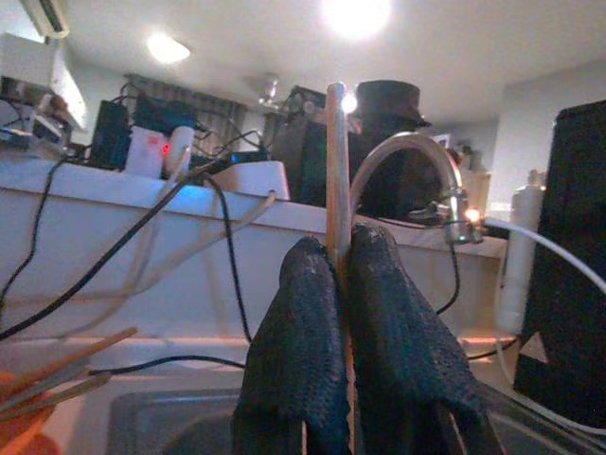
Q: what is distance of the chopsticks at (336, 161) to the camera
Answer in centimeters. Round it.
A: 10
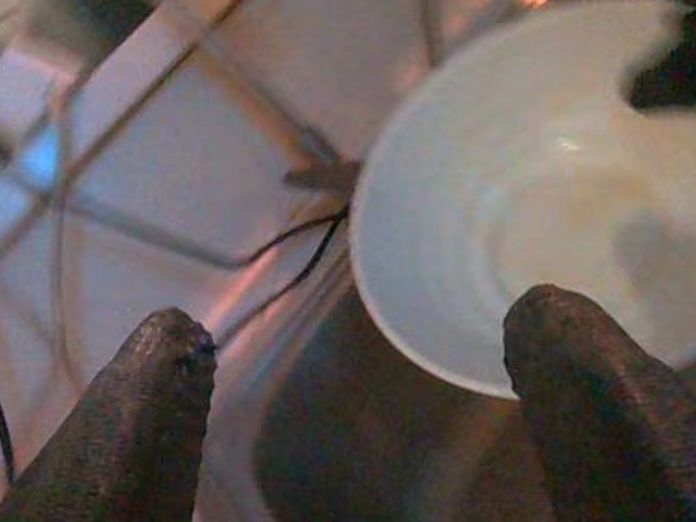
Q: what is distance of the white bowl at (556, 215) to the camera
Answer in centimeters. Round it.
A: 30
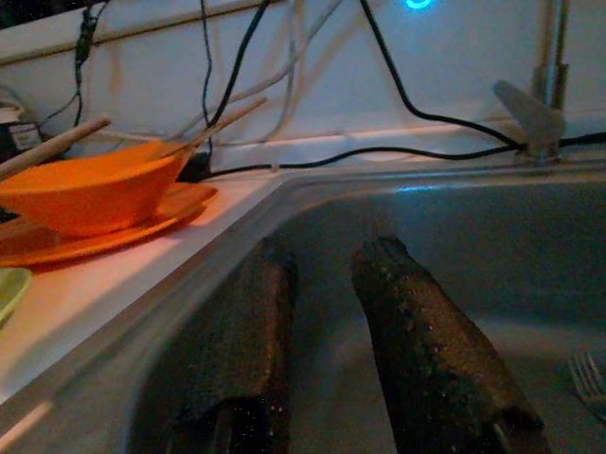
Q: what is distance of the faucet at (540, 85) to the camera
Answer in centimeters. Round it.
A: 35
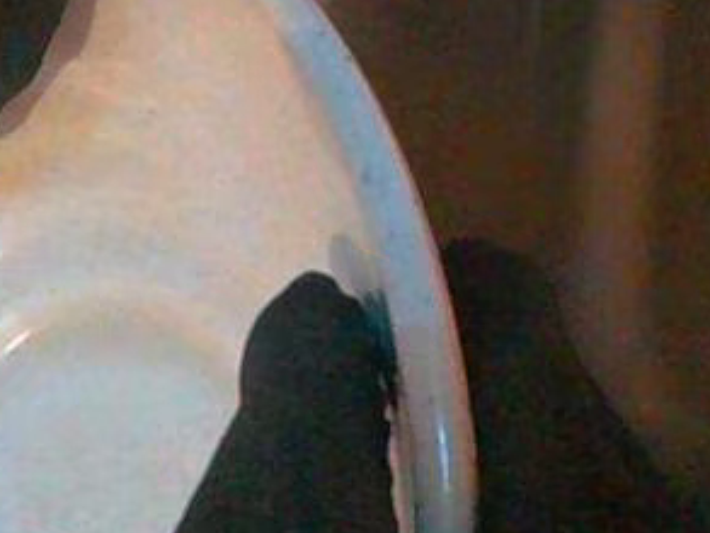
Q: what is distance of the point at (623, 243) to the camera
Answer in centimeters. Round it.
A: 47
